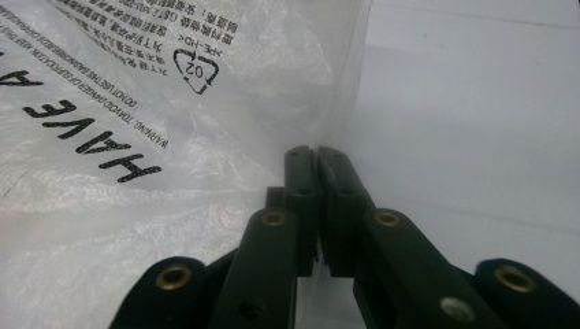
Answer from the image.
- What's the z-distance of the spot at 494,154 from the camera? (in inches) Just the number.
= 6.6
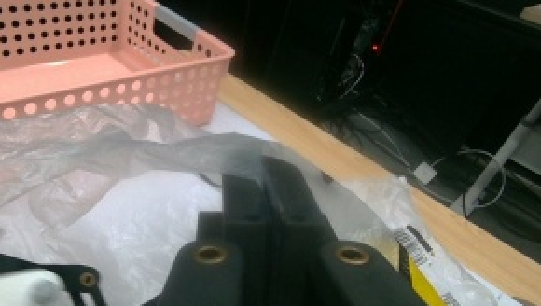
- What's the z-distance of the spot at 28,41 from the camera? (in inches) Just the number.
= 17.3
